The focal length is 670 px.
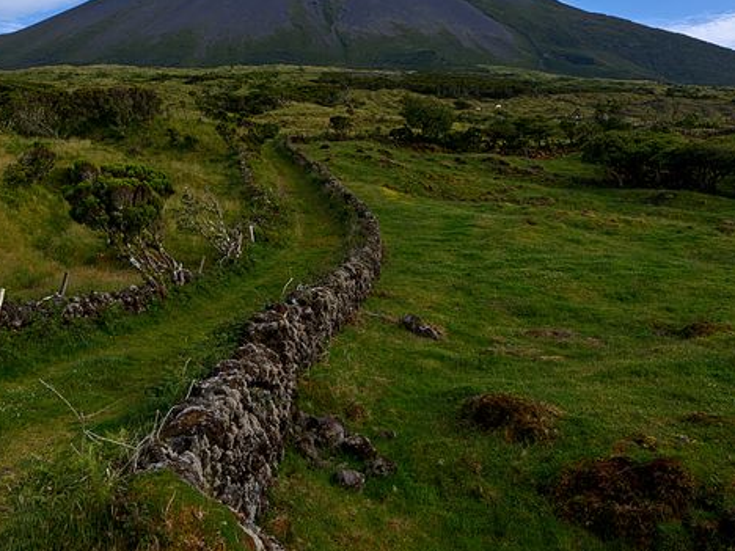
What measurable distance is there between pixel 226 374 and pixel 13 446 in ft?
13.0

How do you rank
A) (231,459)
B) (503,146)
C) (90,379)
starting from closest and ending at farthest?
(231,459) → (90,379) → (503,146)

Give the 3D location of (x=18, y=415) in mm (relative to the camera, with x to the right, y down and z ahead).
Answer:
(-7012, 2740, 13392)

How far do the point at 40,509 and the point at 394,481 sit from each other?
6858 millimetres

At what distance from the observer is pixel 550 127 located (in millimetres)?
74858

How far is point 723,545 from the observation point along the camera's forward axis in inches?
451

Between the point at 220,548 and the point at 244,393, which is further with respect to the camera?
the point at 244,393

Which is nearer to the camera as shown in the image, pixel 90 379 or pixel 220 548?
pixel 220 548

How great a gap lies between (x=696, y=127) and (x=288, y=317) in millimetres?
73245

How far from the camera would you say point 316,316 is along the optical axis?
18833 millimetres

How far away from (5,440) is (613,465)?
36.3 ft

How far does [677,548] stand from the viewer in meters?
11.5

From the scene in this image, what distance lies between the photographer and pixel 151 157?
47.5 m

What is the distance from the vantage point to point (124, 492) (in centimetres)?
790

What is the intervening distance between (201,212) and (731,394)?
788 inches

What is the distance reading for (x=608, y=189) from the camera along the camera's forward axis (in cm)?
5606

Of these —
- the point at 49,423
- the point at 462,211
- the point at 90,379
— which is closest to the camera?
the point at 49,423

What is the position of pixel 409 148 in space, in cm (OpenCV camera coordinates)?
(410, -1321, 6799)

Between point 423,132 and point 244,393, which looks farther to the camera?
point 423,132

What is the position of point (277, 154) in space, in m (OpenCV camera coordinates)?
(-8.18, -10.97, 58.77)

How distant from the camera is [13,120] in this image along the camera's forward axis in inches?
2192

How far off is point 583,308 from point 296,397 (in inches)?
523

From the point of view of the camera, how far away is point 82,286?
870 inches
